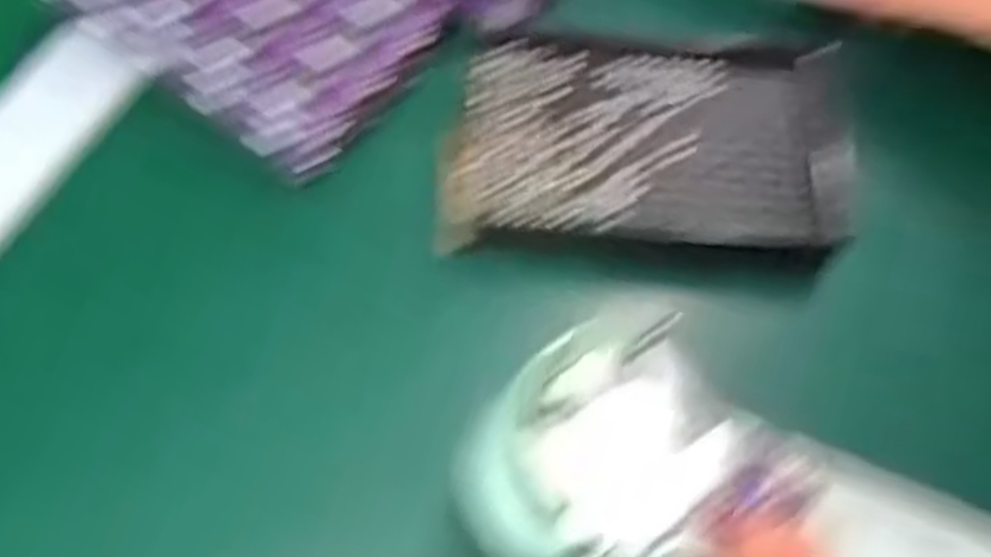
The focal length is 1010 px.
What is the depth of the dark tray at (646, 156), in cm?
38.1
